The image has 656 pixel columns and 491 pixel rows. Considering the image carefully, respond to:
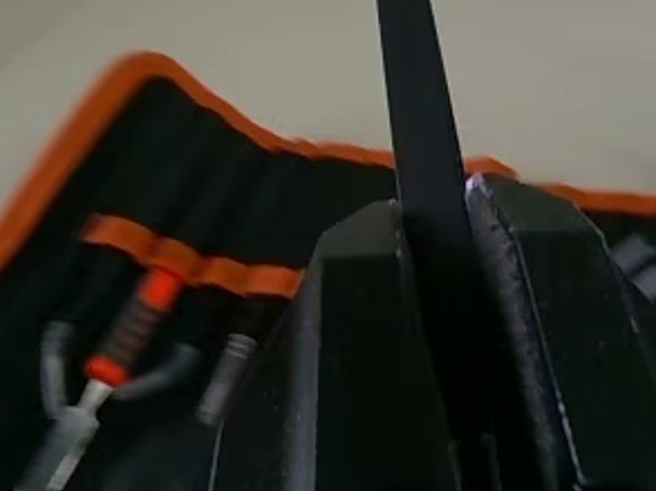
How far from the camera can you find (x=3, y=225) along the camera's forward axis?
26.3 cm

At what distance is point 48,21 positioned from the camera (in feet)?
1.21

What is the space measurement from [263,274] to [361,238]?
0.18 metres

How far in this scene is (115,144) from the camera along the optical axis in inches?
11.34

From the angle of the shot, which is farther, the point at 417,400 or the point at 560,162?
the point at 560,162

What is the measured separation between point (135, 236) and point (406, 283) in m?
0.20

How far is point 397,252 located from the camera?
7.4cm

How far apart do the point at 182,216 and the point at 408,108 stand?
0.580ft

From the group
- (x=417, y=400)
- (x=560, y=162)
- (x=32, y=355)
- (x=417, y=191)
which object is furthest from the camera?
(x=560, y=162)

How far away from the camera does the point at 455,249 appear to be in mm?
86

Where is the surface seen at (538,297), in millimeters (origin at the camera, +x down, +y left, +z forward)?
(4, -16, 69)

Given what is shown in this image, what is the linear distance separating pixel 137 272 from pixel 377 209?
17.9 cm

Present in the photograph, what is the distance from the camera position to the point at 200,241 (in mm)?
259

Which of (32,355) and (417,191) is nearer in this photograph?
(417,191)

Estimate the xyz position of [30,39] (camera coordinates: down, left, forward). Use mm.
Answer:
(-84, 122, 355)

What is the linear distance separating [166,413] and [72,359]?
30 mm

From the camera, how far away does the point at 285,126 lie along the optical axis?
0.994 feet

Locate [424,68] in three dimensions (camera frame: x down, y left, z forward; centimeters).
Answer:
(-2.0, -1.1, 9.9)

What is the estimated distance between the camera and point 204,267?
0.25 meters

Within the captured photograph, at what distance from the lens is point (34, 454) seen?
211 mm

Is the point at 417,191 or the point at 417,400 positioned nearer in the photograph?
the point at 417,400

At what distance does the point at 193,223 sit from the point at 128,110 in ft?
0.20

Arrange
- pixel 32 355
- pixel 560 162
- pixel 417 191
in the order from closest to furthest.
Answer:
1. pixel 417 191
2. pixel 32 355
3. pixel 560 162
